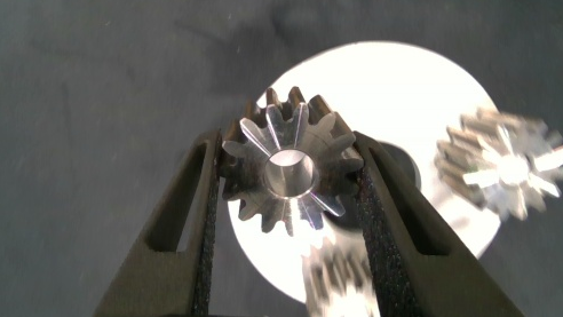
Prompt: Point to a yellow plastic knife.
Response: I can't spot any yellow plastic knife.

Prompt: Point to a silvery planetary gear.
Response: (287, 171)

